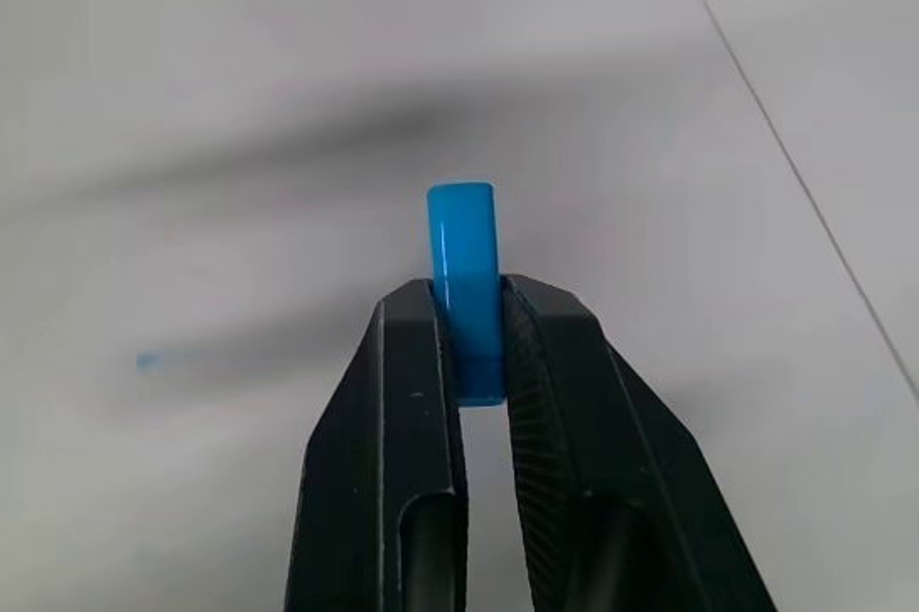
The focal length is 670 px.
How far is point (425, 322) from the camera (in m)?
0.079
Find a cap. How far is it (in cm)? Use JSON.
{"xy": [462, 260], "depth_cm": 9.4}
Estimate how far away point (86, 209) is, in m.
0.146
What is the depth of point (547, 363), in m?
0.071
